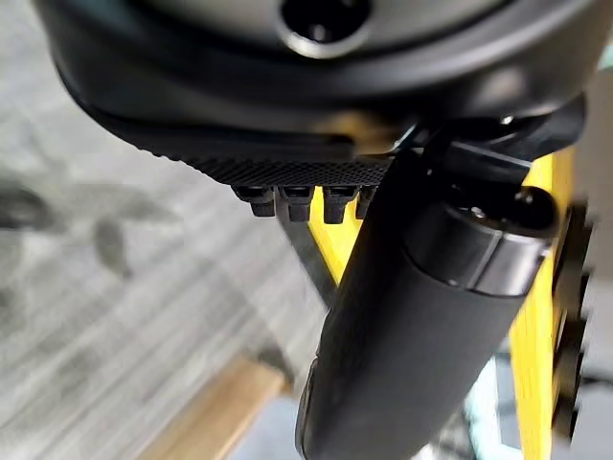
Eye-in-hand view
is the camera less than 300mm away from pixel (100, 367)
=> No.
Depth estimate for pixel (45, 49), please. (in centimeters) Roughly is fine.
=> The z-distance from the camera to pixel (45, 49) is 48cm.
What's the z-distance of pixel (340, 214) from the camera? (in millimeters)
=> From the viewpoint of this photo, pixel (340, 214) is 177mm away.
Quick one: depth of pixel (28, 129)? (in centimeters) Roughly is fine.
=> Relative to the camera, pixel (28, 129) sits at a depth of 48cm.
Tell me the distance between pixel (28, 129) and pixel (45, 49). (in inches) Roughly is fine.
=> The 3D distance between pixel (28, 129) and pixel (45, 49) comes to 6in.
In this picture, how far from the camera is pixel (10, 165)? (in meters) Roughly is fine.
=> Along the camera's viewing axis, pixel (10, 165) is 0.47m out.
